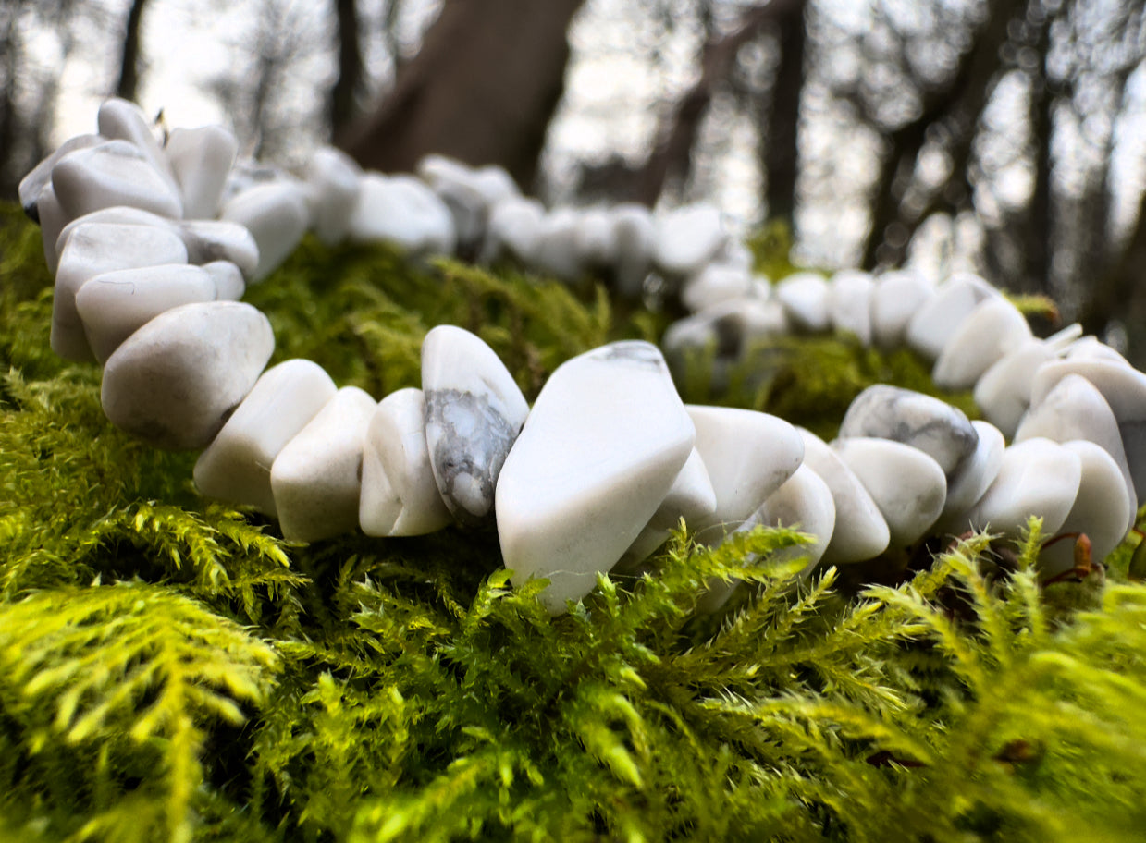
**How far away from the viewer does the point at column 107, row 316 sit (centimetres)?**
5.3

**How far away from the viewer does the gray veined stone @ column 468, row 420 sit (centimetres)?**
5.0

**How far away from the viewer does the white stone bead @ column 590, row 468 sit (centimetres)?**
4.7

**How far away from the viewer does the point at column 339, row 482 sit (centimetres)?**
5.2

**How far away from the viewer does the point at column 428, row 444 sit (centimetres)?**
5.0

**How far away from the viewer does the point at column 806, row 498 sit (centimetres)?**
5.3

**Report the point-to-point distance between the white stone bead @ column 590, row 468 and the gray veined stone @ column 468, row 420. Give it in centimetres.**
0.8

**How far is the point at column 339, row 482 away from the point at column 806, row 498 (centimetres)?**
2.7

